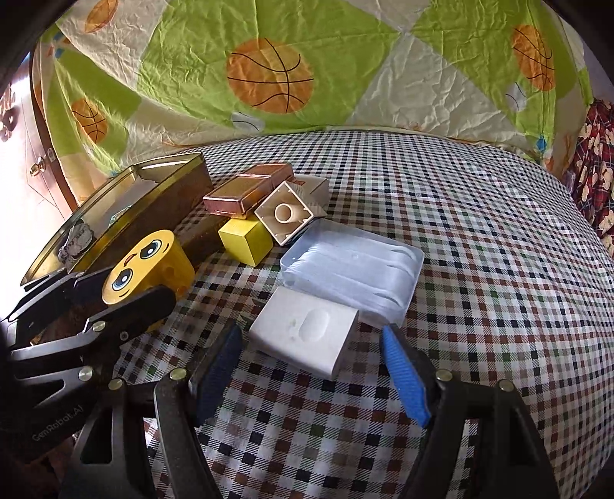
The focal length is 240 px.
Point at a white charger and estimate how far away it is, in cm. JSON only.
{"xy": [307, 334], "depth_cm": 10.7}
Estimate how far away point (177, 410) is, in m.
0.052
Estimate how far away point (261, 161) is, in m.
0.320
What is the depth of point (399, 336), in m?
0.098
